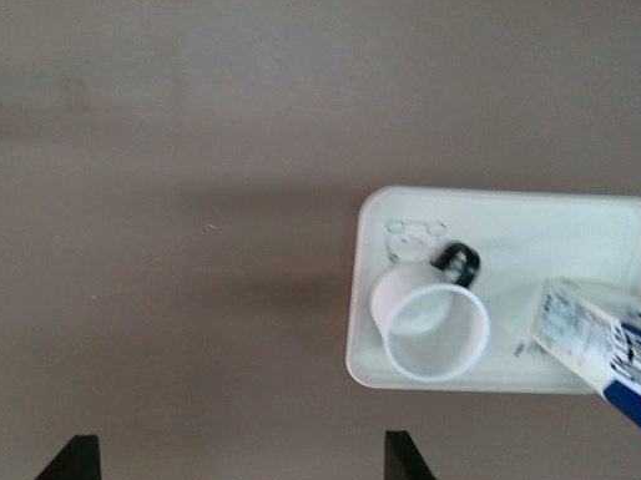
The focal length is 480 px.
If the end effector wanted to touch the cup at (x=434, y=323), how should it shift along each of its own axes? Right by 181 millimeters / down by 36 millimeters / forward by 354 millimeters
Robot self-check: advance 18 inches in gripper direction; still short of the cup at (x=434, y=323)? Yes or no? No
